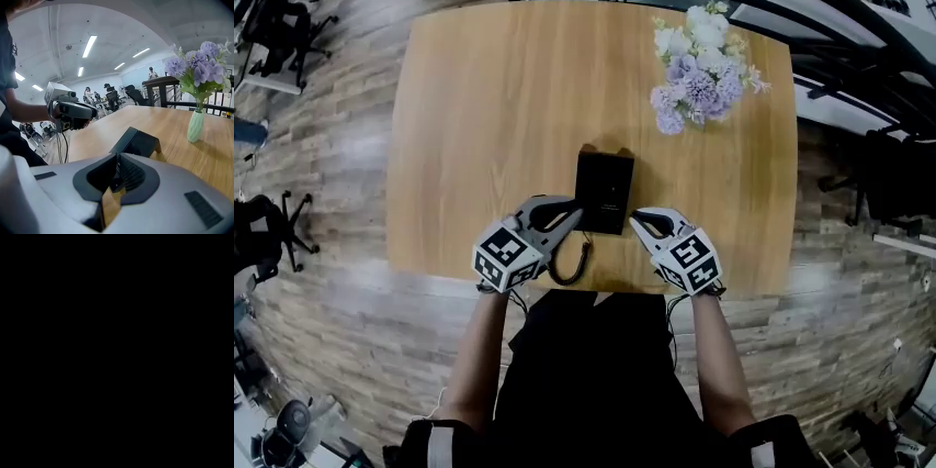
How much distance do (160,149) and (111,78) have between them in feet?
20.214

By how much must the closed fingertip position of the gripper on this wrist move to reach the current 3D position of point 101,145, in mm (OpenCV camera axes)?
(-79, 102, 254)

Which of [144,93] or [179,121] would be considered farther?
[144,93]

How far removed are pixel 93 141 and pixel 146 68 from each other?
5492 mm

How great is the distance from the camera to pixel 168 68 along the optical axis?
0.345 feet

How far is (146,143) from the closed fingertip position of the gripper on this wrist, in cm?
11.4

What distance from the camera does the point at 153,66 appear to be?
364.0cm

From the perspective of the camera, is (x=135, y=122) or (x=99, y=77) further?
(x=99, y=77)

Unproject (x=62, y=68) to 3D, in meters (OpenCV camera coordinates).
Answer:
(-3.073, -2.730, 2.848)

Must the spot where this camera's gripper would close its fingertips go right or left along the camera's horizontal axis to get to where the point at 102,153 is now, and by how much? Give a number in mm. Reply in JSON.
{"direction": "left", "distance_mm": 63}

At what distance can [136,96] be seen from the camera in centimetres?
166.5

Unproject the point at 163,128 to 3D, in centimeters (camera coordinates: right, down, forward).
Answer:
(25.1, 5.9, 32.5)

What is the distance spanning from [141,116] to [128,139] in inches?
14.36

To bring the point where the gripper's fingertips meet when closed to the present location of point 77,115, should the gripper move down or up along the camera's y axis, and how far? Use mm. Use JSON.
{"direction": "up", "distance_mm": 61}

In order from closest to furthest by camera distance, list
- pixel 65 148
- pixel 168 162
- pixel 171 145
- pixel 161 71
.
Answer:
pixel 168 162, pixel 171 145, pixel 65 148, pixel 161 71

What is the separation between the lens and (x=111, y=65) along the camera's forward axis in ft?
15.314

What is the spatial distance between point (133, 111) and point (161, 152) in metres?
0.504

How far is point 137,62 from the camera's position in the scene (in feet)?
13.760

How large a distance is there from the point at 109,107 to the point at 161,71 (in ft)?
13.547

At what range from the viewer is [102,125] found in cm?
59.6

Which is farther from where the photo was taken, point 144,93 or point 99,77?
point 99,77

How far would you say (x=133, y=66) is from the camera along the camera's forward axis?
4593mm

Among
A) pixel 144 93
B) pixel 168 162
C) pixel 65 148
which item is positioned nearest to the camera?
pixel 168 162

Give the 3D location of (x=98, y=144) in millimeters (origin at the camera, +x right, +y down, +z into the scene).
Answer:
(-107, 159, 374)

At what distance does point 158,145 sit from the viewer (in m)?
0.180

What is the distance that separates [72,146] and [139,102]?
1761mm

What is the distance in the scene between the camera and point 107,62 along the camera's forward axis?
13.767 feet
